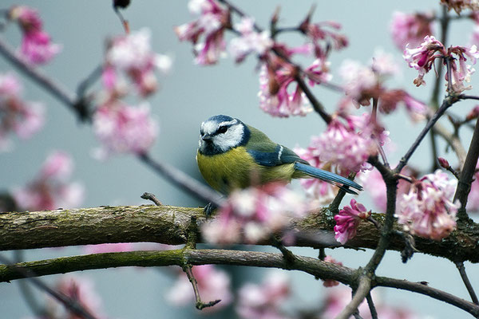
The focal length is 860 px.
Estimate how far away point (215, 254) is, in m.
0.714
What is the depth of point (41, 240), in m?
0.766
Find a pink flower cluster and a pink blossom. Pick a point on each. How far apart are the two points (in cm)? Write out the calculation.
Pink flower cluster: at (119, 113), depth: about 53.0 cm
Pink blossom: at (254, 214), depth: about 51.8 cm
Gap across the image: about 10.4 cm
Depth gap = 53.0 - 51.8 = 1.2 cm
Straight-line distance = sqrt(gap across the image^2 + depth gap^2) = sqrt(10.4^2 + 1.2^2) = 10.5 cm
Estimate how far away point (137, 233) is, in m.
0.770
